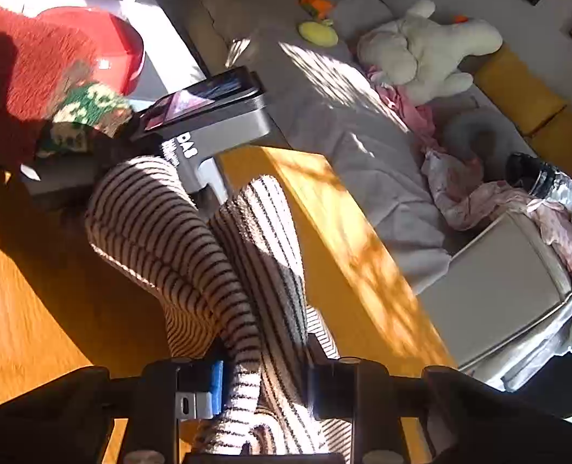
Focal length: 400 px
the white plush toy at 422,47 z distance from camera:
1448 millimetres
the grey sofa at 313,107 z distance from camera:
1180 millimetres
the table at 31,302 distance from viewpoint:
265 millimetres
